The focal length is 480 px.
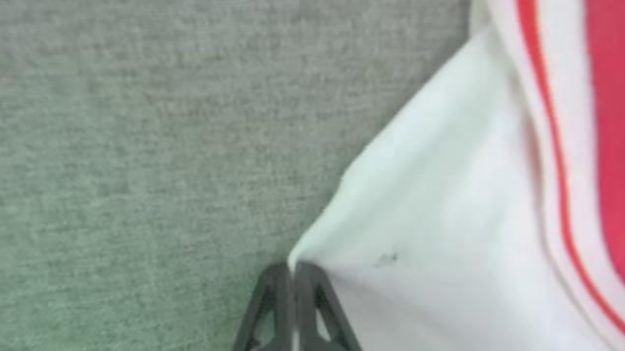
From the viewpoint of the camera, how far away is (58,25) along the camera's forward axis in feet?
0.252

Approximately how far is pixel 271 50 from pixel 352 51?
1.4 cm

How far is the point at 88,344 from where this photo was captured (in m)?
0.089

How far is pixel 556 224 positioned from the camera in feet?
0.303

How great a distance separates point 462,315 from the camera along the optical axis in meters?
0.095

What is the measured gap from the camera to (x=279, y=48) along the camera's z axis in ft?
0.267

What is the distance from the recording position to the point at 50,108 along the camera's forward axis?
3.11 inches

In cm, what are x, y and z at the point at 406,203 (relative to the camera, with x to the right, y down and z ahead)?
(1.8, 0.5, 9.0)

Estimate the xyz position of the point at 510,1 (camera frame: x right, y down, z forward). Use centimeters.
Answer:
(3.3, -2.9, 8.2)

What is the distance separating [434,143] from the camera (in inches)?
3.48

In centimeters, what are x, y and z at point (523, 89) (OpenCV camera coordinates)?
(3.7, -1.5, 8.7)

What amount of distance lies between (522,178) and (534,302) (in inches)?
1.00

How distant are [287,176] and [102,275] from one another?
0.127 feet

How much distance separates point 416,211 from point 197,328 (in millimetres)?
48

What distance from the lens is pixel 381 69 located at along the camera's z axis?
84mm

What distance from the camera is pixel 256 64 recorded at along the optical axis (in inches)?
3.21

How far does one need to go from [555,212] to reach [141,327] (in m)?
0.082

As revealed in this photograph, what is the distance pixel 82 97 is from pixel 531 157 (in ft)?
0.260
